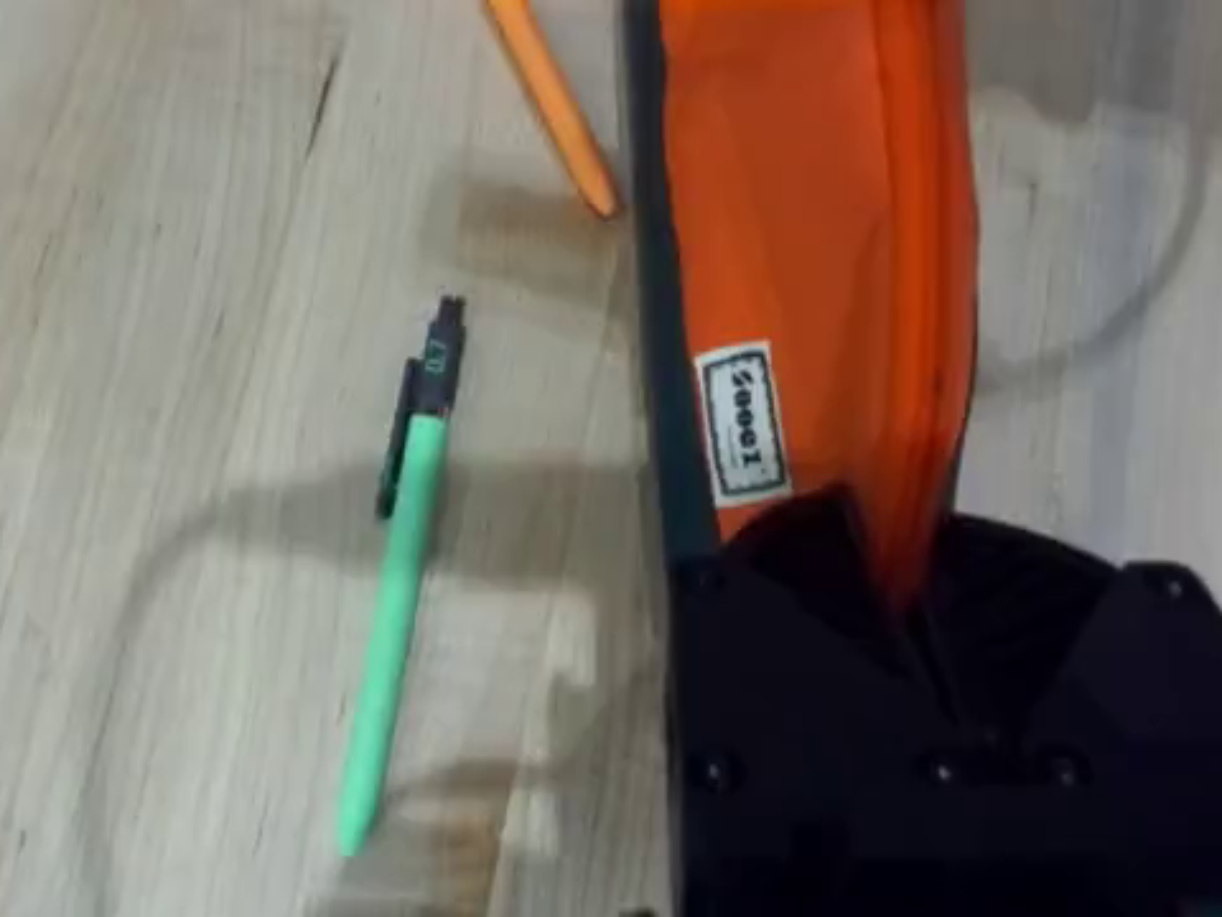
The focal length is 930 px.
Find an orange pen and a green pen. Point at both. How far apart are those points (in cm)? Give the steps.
Orange pen: at (571, 115), depth ≈ 26.2 cm
Green pen: at (408, 492), depth ≈ 24.4 cm
Difference in the image plane ≈ 11.4 cm
Depth difference = 26.2 - 24.4 = 1.8 cm
Total distance = √(difference in the image plane² + depth difference²) = √(11.4² + 1.8²) = 11.5 cm
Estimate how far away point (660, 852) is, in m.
0.245
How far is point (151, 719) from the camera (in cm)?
23.7
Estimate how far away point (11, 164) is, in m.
0.252
